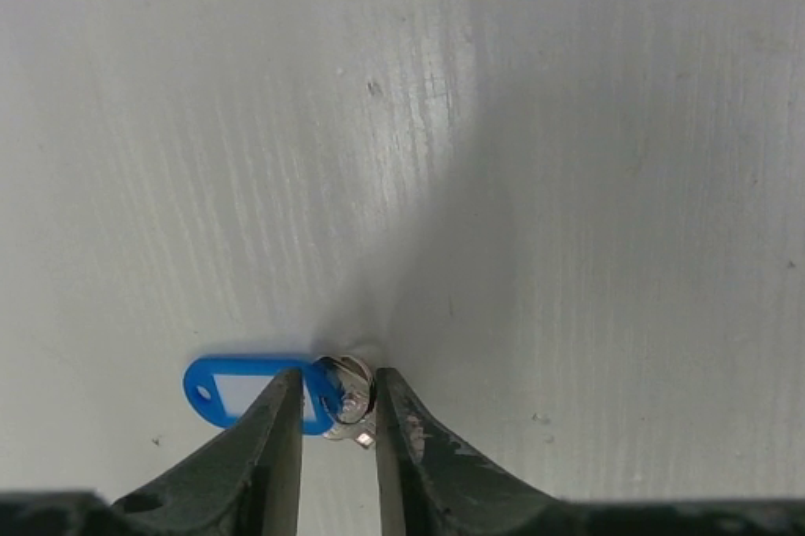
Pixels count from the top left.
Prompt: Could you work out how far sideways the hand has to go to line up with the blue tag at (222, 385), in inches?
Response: Left 1.2 inches.

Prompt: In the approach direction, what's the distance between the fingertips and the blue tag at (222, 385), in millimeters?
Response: Around 10 millimeters.

